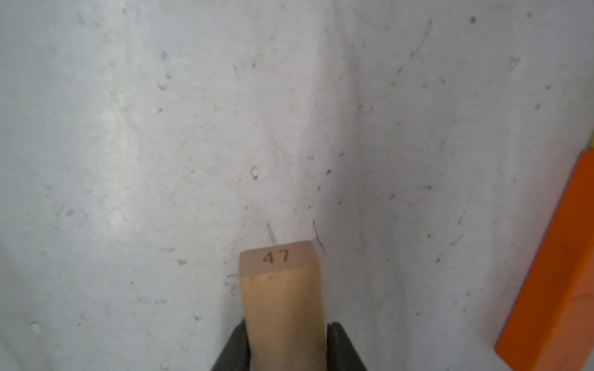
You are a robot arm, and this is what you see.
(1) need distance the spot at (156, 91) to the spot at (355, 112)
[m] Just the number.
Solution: 0.06
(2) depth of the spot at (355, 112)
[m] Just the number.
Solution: 0.08
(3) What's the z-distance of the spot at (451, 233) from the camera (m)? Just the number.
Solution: 0.10
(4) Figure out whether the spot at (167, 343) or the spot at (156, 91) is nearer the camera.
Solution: spot at (156, 91)
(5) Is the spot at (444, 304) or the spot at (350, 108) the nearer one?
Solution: spot at (350, 108)
